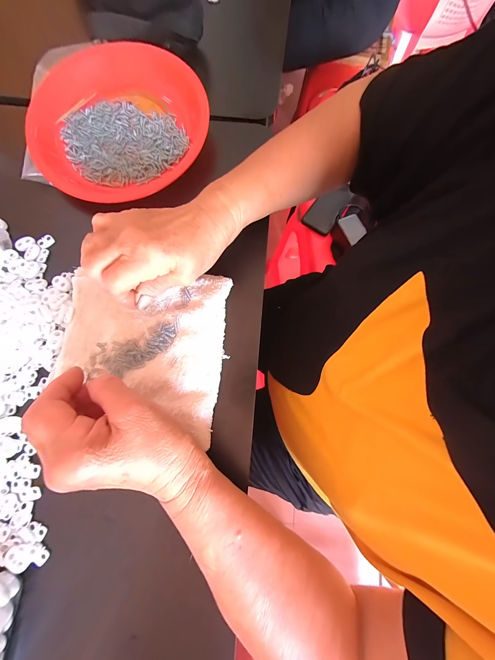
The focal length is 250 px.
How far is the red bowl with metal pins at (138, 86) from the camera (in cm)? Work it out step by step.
Opposite edges: (25, 122), (209, 122)
True span ≈ 24.5 cm
Span in pixels = 209 − 25 = 184 px
Distance = focal length × true span / span in pixels = 250 × 24.5 / 184 = 33.3 cm
